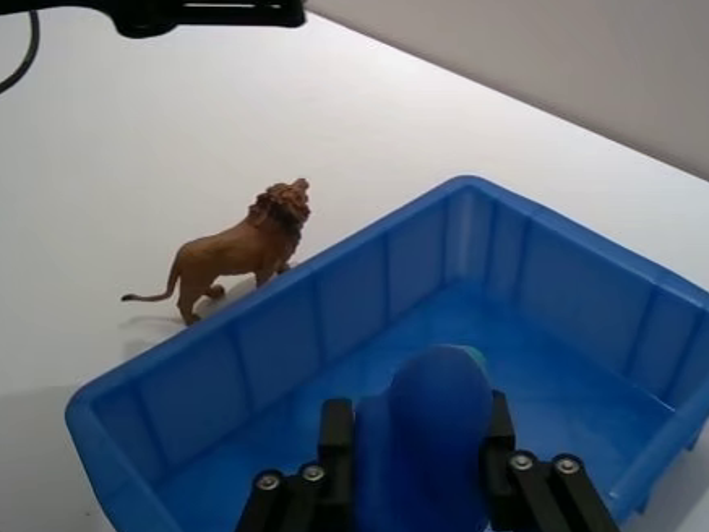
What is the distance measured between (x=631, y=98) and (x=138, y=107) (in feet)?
1.41

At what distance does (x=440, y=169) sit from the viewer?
1.647 feet

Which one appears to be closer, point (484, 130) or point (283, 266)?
point (283, 266)

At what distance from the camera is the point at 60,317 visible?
39.3cm

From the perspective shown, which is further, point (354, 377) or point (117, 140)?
point (117, 140)

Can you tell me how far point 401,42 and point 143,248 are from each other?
15.02 inches

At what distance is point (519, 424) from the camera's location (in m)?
0.32

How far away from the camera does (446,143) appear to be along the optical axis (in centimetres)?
53.1

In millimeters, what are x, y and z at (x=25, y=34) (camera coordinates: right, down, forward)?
(-361, -254, 716)

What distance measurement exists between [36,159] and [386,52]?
35.0 centimetres

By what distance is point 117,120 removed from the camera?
1.861 ft

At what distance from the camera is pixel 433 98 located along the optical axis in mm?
590

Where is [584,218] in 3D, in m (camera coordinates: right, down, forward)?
(0.166, -0.034, 0.449)

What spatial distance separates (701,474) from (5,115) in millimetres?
595

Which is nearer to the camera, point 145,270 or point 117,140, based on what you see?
point 145,270

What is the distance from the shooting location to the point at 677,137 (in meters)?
0.49

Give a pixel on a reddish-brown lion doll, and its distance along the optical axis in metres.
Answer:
[237,252], 0.365 metres

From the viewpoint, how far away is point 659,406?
0.32 meters
